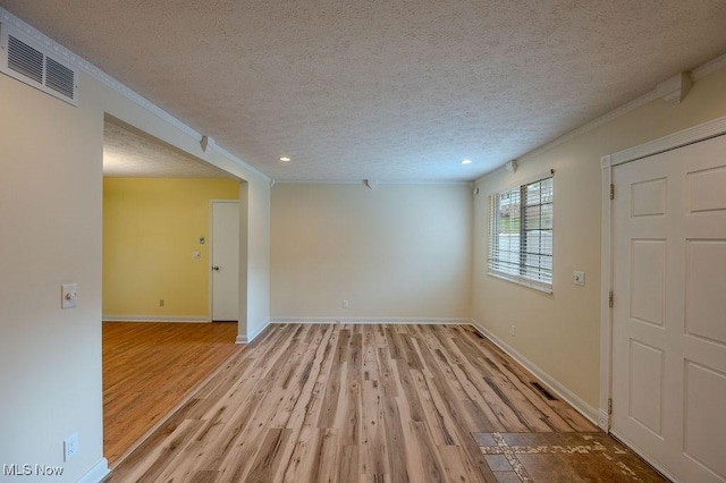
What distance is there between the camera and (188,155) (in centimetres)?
285

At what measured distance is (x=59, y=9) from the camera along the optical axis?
132 centimetres

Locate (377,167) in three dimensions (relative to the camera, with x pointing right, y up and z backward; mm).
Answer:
(198, 1037, -4188)

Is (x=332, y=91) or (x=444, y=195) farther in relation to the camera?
(x=444, y=195)

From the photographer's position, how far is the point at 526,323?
349 centimetres

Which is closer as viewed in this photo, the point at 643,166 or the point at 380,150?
the point at 643,166

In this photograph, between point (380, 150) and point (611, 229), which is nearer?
point (611, 229)

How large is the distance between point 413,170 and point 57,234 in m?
3.80

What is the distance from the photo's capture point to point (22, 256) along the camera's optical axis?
141cm

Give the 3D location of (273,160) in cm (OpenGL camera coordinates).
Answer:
(-115, 105, -387)

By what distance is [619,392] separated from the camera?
88.2 inches

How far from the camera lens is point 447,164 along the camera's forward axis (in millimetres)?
4039

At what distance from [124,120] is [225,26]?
3.75 feet

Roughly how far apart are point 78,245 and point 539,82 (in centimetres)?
291

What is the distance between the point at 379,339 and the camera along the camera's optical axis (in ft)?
14.6

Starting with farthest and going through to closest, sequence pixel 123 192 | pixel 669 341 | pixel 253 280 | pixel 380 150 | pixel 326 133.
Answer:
pixel 123 192, pixel 253 280, pixel 380 150, pixel 326 133, pixel 669 341

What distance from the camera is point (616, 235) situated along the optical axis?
7.49 feet

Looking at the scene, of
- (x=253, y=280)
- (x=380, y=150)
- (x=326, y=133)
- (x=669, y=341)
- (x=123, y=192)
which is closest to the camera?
(x=669, y=341)

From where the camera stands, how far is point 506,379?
3.21 meters

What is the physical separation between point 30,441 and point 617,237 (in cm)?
378

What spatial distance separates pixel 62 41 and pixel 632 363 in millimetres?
3991

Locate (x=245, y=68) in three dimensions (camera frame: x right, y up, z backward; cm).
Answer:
(-68, 101, -175)

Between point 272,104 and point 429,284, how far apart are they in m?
3.97
